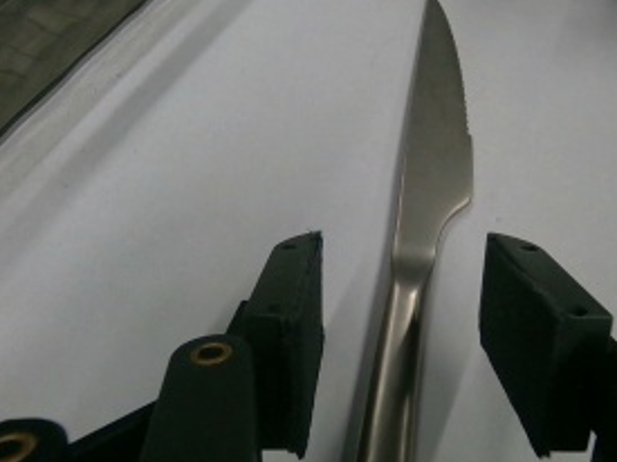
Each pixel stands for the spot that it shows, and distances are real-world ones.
Query: Tell me the distance between the spot at (532, 261) and the spot at (407, 303).
Result: Somewhere around 4.6 cm.
Query: How far away does the spot at (597, 252) sit from the point where this was shot?
Result: Close to 12.9 cm.
Query: Find the distance between the spot at (606, 16) and the camera.
Result: 18.0 cm.
Query: Camera-to-spot at (611, 362) range?
Result: Estimated at 6.2 cm.
Query: Along the viewing direction, how far away is the spot at (532, 261)?
Result: Estimated at 7.9 cm.
Query: What's the camera depth reading for the spot at (476, 348)?
Result: 11.6 cm or so.
